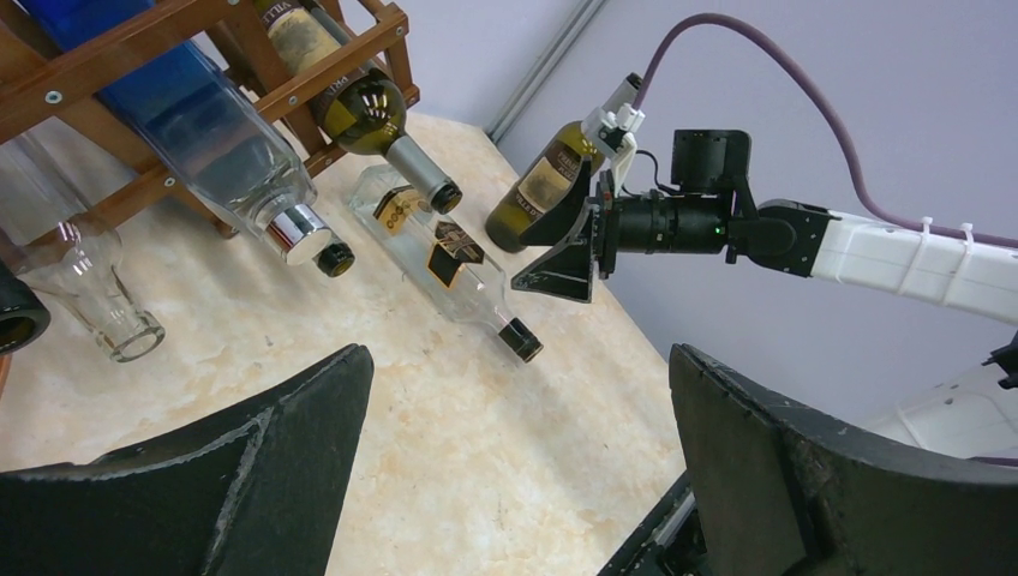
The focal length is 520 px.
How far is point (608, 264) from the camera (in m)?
0.510
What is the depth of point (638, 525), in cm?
55.8
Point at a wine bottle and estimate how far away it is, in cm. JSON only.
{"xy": [358, 108], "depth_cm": 43.2}
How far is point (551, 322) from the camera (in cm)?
72.0
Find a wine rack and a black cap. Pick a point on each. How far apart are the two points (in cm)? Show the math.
Wine rack: at (51, 81), depth ≈ 25.3 cm
Black cap: at (518, 336), depth ≈ 57.4 cm
Gap in the image plane ≈ 27.9 cm
Depth gap = 57.4 - 25.3 = 32.1 cm
Distance = sqrt(gap in the image plane^2 + depth gap^2) = sqrt(27.9^2 + 32.1^2) = 42.5 cm
